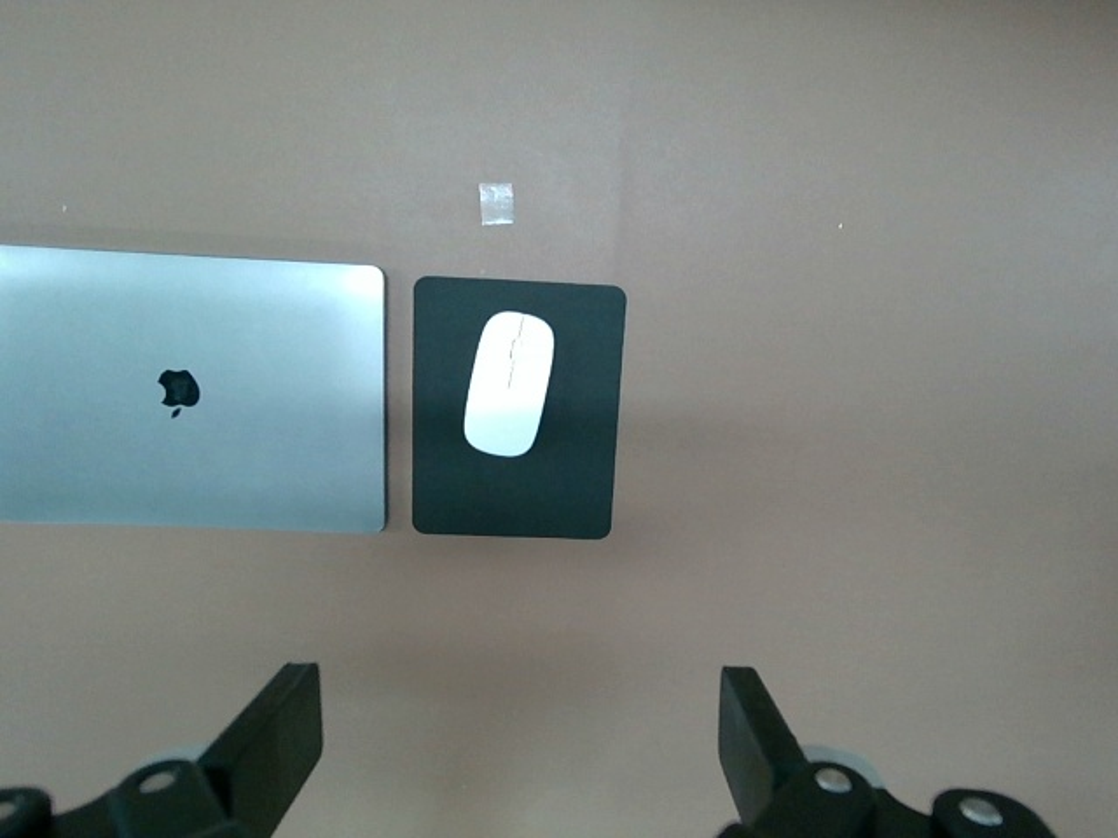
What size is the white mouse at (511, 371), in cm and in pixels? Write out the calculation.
Real span ≈ 11.0 cm
Opposite edges: (495, 454), (523, 313)
Span in pixels = √((523 − 495)² + (454 − 313)²) = 144 px
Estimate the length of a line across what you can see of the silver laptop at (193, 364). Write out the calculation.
Real span ≈ 21.1 cm
Opposite edges: (188, 524), (197, 257)
Span in pixels = √((197 − 188)² + (524 − 257)²) = 267 px
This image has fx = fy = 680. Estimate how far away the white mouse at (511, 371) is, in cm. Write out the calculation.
Distance from the camera = focal length × real span ÷ span in pixels = 680 × 11.0 ÷ 144 = 51.9 cm
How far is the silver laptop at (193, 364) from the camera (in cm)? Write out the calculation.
Distance from the camera = focal length × real span ÷ span in pixels = 680 × 21.1 ÷ 267 = 53.7 cm
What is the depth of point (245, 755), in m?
0.116
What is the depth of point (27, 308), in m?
0.497
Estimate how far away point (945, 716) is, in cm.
62.3
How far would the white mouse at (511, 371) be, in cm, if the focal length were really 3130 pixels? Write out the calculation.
Distance from the camera = focal length × real span ÷ span in pixels = 3130 × 11.0 ÷ 144 = 239.1 cm
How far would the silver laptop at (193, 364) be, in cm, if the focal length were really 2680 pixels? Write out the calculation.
Distance from the camera = focal length × real span ÷ span in pixels = 2680 × 21.1 ÷ 267 = 211.8 cm
